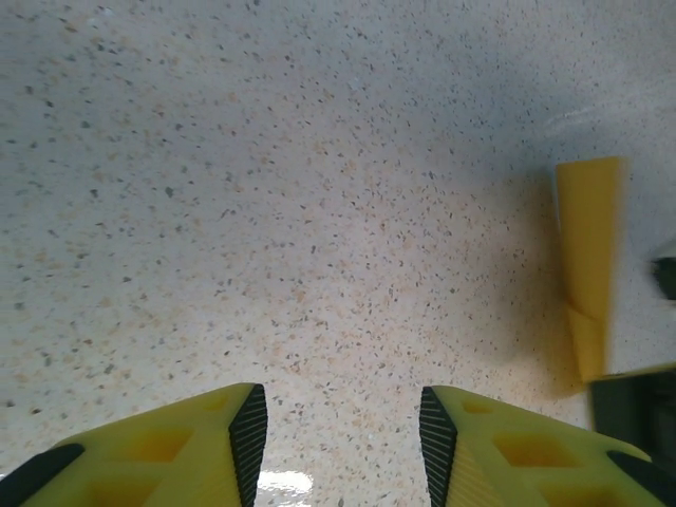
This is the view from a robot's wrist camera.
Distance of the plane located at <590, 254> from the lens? 0.288 meters.
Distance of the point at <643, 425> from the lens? 0.192 meters.
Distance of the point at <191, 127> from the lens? 0.180 meters.
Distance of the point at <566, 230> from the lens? 0.303 meters.
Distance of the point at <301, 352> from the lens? 0.204 meters.
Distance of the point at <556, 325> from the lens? 0.326 meters.
